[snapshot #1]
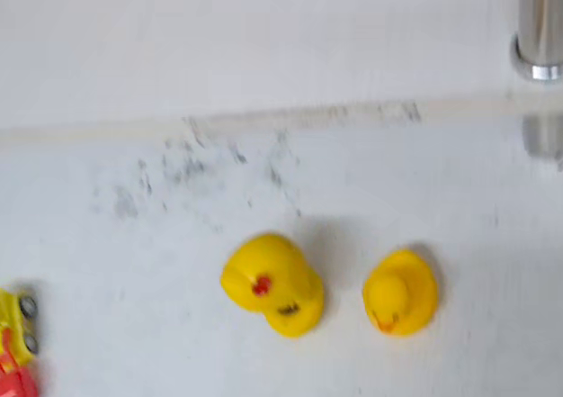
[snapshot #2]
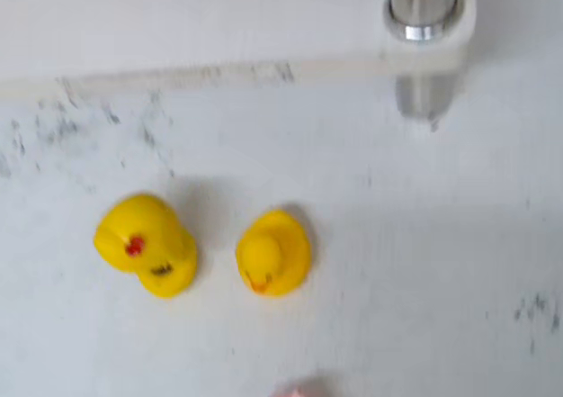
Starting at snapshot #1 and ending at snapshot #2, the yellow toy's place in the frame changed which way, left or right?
left
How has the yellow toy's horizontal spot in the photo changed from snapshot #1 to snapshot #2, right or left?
left
